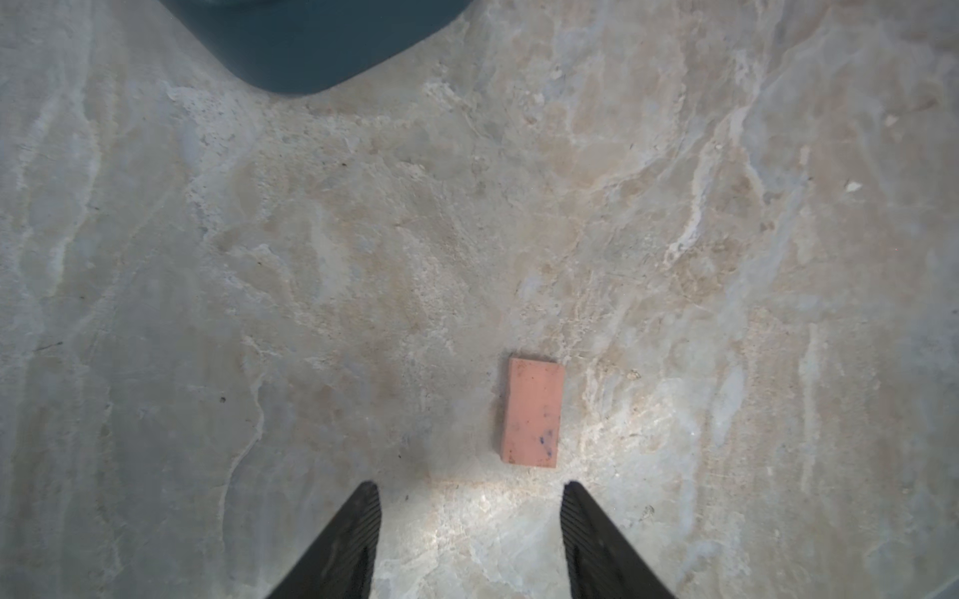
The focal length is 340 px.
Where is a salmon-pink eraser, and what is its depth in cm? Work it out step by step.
Position in the image: (533, 413)
Endpoints: (504, 409), (560, 414)
Apparent size = √((560 − 504)² + (414 − 409)²) = 56 px
Physical size ≈ 2.6 cm
Depth = focal length × physical size / apparent size = 340 × 2.6 / 56 = 15.8 cm
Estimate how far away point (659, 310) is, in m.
0.169
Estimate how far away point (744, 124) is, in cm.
17.9
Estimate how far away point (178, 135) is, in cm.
16.4
